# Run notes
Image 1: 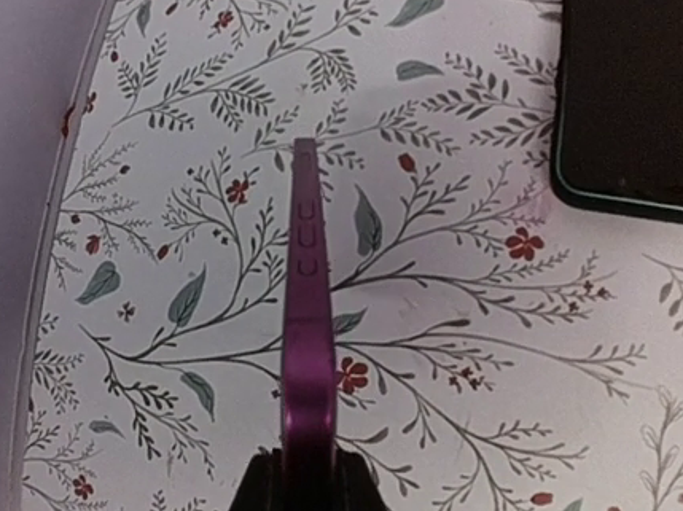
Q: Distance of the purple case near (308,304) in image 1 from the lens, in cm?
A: I'd estimate 8.4 centimetres.
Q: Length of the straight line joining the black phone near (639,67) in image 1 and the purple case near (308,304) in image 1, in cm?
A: It comes to 19.8 centimetres.
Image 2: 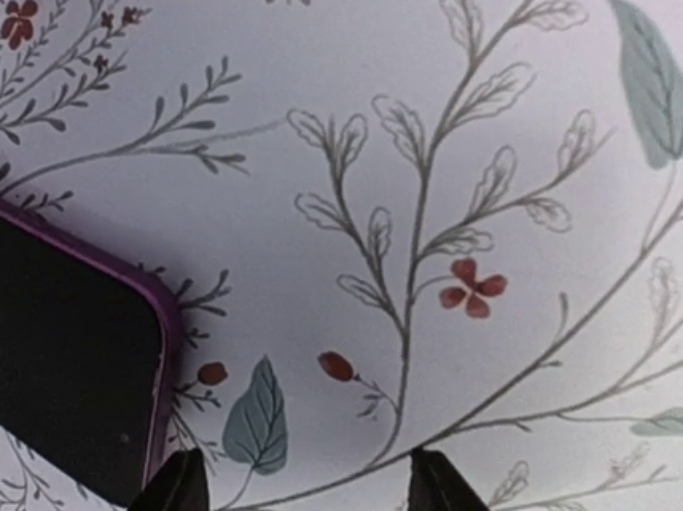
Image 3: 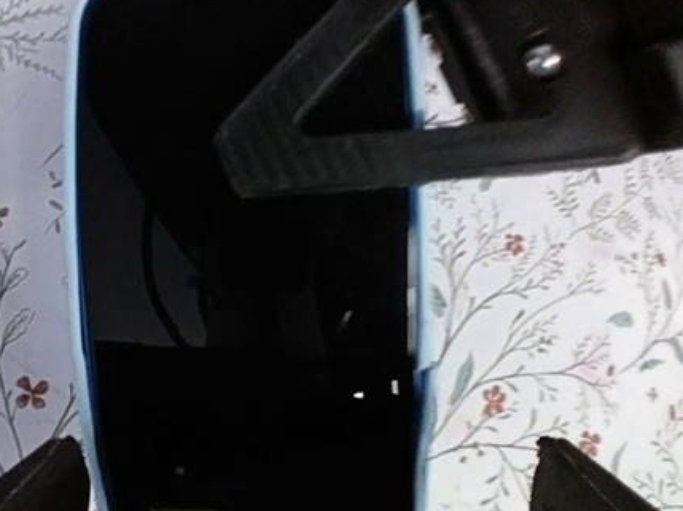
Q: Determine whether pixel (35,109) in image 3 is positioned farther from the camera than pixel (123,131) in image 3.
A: Yes.
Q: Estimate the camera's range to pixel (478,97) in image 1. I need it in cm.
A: Estimated at 23.5 centimetres.
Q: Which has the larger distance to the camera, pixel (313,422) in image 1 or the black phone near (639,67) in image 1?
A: The black phone near (639,67) in image 1 is the farther one.
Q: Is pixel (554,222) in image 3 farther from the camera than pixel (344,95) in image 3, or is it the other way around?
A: That's pixel (554,222) in image 3.
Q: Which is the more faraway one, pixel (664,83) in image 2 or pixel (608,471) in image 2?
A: Pixel (608,471) in image 2.
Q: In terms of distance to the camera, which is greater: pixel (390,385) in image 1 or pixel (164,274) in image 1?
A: Pixel (164,274) in image 1 is more distant.
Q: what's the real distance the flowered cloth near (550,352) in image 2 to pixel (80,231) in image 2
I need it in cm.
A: Somewhere around 11.1 centimetres.
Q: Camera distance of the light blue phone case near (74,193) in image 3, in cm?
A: It's 10.0 centimetres away.
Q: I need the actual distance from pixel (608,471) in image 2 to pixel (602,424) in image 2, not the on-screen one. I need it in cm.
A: ~1.3 centimetres
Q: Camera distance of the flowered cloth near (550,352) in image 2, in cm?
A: Around 10.1 centimetres.
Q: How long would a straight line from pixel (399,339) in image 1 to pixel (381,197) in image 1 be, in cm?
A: roughly 6.3 centimetres
